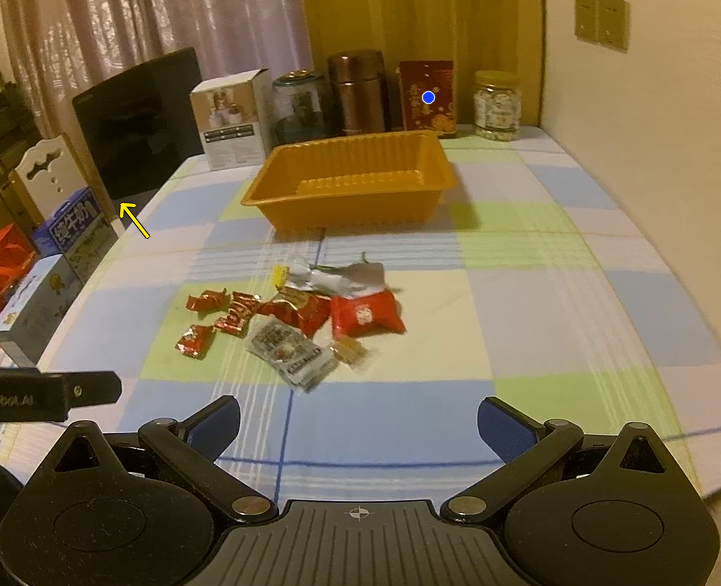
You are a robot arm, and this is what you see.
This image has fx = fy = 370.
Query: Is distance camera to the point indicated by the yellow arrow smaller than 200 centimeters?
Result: yes
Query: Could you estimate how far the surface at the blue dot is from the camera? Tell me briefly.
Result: 62.6 centimeters or so.
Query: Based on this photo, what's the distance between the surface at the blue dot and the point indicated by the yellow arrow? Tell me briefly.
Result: About 94.2 centimeters.
